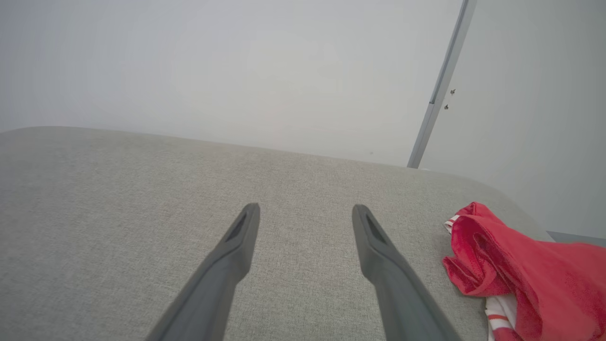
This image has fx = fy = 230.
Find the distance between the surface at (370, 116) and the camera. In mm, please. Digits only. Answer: 576
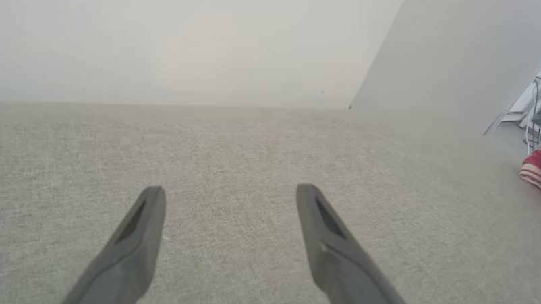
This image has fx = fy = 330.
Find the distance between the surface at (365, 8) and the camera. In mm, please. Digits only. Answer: 610
